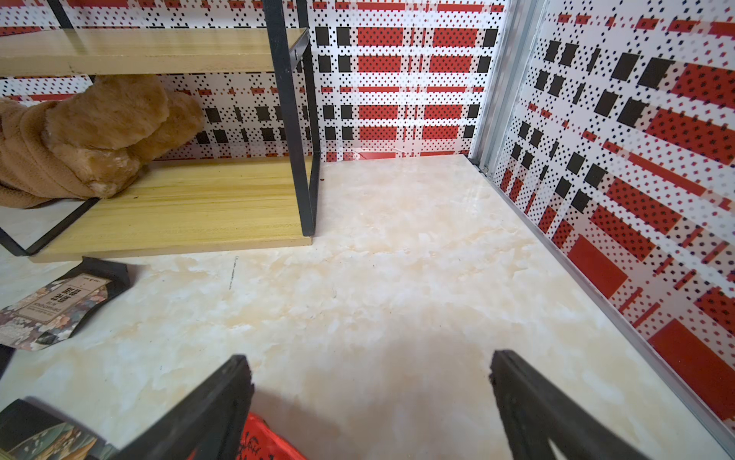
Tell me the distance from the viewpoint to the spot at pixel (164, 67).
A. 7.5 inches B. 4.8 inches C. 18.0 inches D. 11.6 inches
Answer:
A
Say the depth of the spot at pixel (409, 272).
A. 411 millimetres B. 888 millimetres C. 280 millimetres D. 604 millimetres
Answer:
C
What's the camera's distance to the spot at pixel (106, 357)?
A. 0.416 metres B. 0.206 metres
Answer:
B
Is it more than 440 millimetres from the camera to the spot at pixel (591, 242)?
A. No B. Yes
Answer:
A
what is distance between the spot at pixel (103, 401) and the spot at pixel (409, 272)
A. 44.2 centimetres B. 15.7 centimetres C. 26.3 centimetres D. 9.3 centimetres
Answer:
C
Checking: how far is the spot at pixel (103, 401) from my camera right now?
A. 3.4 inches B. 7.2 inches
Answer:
B
